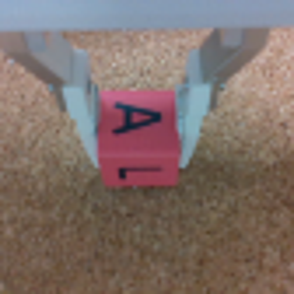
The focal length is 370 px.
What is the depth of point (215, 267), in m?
0.158
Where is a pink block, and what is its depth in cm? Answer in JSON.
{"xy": [138, 141], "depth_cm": 15.9}
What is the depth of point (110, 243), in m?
0.168
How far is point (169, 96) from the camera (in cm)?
16.9
